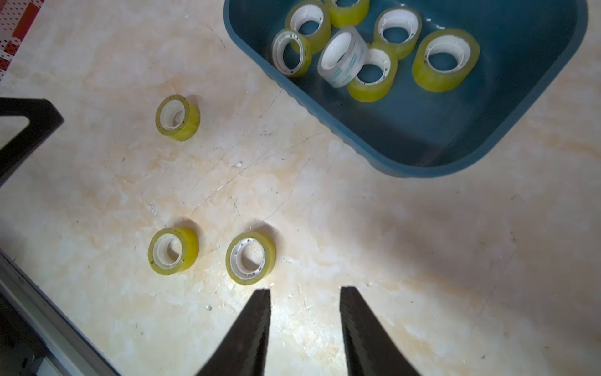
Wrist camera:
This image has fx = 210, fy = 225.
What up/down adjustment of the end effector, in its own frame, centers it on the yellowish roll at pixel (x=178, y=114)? 0.044 m up
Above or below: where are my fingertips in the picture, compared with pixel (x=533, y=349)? above
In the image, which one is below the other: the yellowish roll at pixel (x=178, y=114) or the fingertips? the fingertips
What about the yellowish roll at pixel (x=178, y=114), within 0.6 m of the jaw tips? yes
